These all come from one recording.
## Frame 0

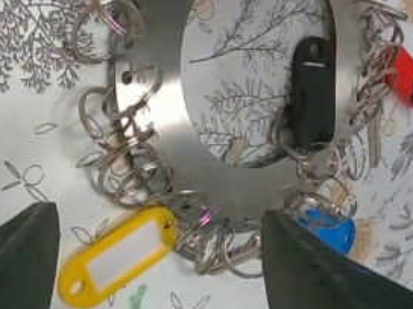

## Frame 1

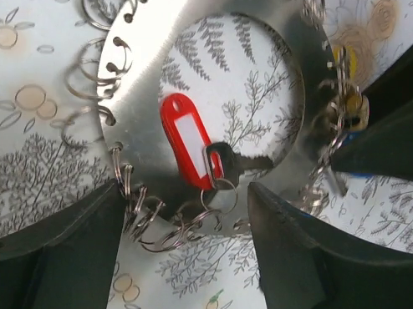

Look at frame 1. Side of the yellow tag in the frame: right.
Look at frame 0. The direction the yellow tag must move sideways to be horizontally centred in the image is right.
